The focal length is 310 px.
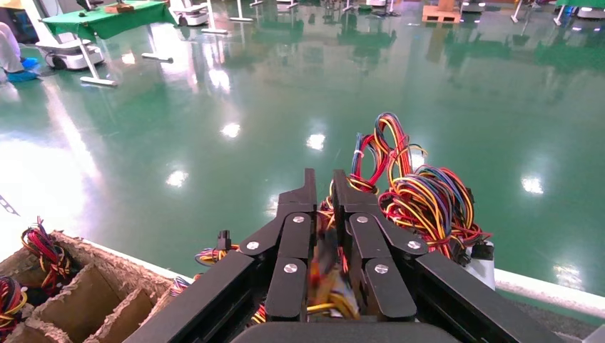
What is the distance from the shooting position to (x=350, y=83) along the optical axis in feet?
11.413

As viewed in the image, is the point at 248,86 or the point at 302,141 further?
the point at 248,86

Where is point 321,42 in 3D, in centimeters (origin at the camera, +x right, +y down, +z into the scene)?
(24.8, -200.4, 469.7)

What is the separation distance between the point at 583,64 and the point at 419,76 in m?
2.189

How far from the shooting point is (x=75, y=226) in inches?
72.29

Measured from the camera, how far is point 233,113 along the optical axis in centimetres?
293.6

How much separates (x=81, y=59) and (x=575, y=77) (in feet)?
19.261

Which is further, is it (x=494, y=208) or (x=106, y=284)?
(x=494, y=208)

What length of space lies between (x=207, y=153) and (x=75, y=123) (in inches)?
56.48

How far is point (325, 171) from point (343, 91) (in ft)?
4.650

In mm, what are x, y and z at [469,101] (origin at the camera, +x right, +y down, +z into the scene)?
(1698, -764, 3201)

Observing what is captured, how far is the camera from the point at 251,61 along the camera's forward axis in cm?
408.9

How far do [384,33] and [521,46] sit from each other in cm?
199.4

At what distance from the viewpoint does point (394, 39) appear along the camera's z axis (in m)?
4.833

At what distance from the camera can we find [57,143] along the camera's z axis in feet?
8.389

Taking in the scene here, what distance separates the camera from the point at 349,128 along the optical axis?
2702mm

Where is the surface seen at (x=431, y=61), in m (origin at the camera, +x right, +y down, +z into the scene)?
(1.675, -1.510, 4.107)

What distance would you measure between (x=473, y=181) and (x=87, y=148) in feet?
9.837

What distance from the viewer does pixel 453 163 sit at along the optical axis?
2.423 metres

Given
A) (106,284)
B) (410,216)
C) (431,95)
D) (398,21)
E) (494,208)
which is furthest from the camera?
(398,21)

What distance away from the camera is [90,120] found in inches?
112.69

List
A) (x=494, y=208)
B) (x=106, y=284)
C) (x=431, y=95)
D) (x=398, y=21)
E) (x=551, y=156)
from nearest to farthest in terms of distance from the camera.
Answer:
(x=106, y=284), (x=494, y=208), (x=551, y=156), (x=431, y=95), (x=398, y=21)

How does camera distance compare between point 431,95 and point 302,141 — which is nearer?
point 302,141
